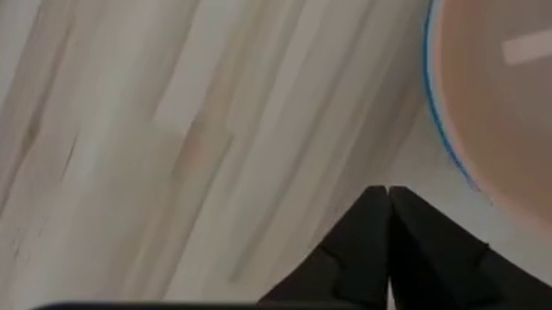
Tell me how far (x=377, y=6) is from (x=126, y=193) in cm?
18.0

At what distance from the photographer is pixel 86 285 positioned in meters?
0.311

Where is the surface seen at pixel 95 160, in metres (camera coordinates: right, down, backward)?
(-0.104, 0.003, -0.303)

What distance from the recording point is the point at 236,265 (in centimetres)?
29.1

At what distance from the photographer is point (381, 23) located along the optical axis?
10.24 inches

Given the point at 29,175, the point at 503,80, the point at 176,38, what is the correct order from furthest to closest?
the point at 29,175
the point at 176,38
the point at 503,80

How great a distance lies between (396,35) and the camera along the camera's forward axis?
0.849ft

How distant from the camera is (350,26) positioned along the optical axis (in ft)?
0.866

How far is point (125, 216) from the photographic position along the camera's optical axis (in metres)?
0.302

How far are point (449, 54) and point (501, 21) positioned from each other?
6.6 cm

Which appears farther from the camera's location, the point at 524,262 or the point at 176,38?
the point at 176,38

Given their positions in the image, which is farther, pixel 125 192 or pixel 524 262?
pixel 125 192

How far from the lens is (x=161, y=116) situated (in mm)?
292

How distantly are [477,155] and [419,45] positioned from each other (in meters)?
0.092

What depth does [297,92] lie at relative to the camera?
10.77 inches

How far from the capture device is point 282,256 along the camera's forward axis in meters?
0.284

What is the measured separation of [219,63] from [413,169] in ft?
0.409

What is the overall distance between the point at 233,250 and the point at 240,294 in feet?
0.085

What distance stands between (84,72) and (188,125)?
0.069 meters

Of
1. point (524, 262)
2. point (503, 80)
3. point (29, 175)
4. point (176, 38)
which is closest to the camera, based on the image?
point (503, 80)

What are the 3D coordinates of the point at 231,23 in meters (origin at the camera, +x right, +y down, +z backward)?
(-0.024, -0.075, -0.278)

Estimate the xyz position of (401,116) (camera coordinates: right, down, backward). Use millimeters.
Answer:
(70, -22, -262)

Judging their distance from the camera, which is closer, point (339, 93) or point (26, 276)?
point (339, 93)
